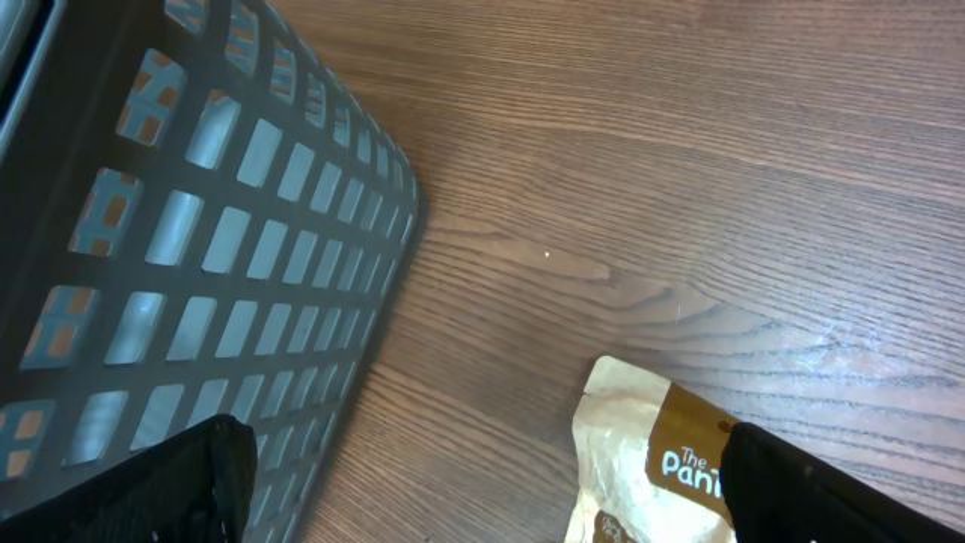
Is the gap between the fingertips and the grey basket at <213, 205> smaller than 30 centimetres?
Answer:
Yes
